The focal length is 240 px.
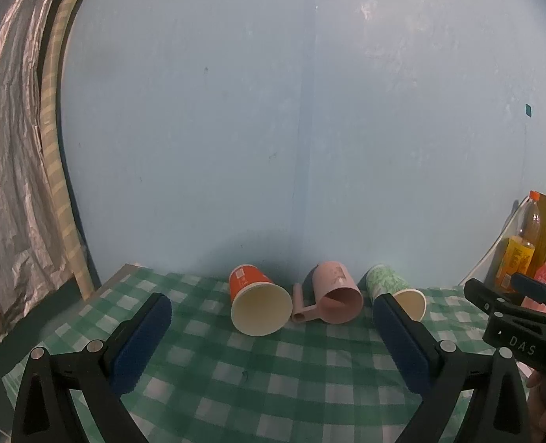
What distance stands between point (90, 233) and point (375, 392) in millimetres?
643

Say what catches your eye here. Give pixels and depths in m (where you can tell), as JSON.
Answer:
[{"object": "orange paper cup", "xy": [254, 300], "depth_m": 0.322}, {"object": "pink handled mug", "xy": [336, 297], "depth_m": 0.384}, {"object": "green patterned paper cup", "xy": [391, 291]}]

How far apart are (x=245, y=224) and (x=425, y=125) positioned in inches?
14.86

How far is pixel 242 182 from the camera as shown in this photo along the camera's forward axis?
0.404m

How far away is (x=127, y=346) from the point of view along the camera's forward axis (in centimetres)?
6.4

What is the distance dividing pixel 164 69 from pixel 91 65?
0.682ft

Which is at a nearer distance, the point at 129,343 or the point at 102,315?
the point at 129,343

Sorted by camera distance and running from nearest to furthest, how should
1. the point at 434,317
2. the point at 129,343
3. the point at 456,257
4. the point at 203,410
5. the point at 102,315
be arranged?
the point at 129,343, the point at 203,410, the point at 102,315, the point at 434,317, the point at 456,257

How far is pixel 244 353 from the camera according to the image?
29.4 centimetres

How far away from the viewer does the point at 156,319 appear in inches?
3.46

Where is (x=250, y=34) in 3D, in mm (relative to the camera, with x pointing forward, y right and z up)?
(316, -37, 313)

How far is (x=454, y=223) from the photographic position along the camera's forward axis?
40.0cm

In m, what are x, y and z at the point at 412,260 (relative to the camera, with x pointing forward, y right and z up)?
(0.433, 0.287, -0.080)

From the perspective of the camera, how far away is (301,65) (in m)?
0.332

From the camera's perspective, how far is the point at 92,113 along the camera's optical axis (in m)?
0.368

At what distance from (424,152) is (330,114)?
0.612 ft

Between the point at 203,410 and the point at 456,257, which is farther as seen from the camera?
the point at 456,257

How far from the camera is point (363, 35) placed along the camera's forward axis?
30.1cm
